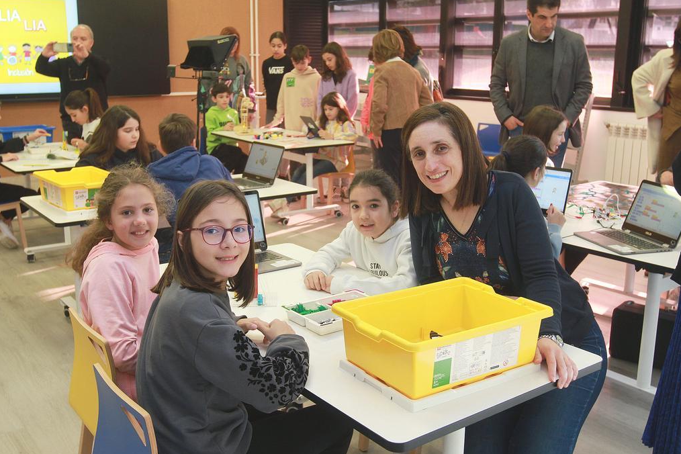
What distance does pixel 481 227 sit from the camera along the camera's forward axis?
197 cm

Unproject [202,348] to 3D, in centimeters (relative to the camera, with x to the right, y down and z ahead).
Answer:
(-29, 26, 147)

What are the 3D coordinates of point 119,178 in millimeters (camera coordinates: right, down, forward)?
(-746, -162, 2320)

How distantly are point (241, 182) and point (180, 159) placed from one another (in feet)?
4.43

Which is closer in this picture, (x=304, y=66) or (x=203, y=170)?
(x=203, y=170)

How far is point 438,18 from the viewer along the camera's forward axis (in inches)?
360

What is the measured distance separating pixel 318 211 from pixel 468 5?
3.77 meters

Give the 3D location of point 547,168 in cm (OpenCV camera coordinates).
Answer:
(105, -30, 355)

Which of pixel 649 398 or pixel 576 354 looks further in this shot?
pixel 649 398

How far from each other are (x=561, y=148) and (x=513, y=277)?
2428 mm

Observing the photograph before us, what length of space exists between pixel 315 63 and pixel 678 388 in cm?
906

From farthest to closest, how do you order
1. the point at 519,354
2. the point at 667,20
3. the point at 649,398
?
the point at 667,20 > the point at 649,398 > the point at 519,354

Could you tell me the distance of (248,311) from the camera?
2.17 m

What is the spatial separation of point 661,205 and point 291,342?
2.17 metres

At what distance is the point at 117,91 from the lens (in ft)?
27.9

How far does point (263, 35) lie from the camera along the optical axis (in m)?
9.86

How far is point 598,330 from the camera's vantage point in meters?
2.10

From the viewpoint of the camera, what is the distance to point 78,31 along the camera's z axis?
234 inches

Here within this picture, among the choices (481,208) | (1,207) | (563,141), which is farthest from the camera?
(1,207)

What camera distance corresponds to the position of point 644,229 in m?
3.19

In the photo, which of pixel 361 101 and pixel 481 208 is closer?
pixel 481 208

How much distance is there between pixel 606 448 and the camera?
2.63 metres

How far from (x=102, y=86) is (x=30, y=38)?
2.33 m
